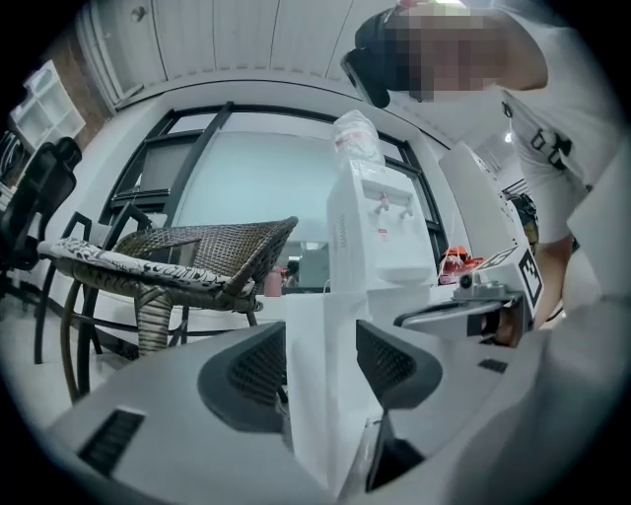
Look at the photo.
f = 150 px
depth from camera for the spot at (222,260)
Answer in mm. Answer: 466mm.
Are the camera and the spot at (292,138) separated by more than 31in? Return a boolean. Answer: True
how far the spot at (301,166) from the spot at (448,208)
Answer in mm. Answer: 1664mm.
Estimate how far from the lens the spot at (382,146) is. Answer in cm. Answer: 178.9cm.
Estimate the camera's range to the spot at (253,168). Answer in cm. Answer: 112.5cm.
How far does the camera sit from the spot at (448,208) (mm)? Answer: 1354mm.
